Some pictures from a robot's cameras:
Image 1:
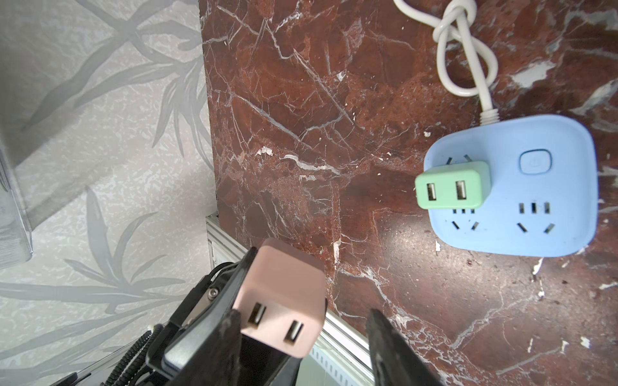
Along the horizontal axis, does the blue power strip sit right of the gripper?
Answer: yes
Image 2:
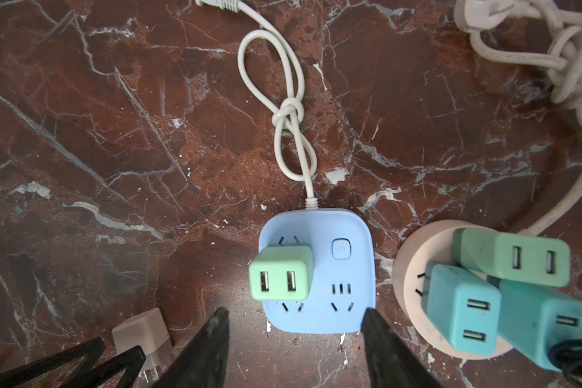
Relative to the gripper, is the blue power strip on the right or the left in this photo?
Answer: right
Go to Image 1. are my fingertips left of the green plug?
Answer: yes
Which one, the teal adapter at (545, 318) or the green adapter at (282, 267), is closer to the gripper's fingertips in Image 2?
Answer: green adapter
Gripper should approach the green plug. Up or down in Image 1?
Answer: up
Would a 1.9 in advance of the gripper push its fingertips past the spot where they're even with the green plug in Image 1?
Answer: no
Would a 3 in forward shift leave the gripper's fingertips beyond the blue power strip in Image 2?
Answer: no
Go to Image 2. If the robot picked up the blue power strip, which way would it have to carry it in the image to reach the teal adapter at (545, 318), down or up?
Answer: down
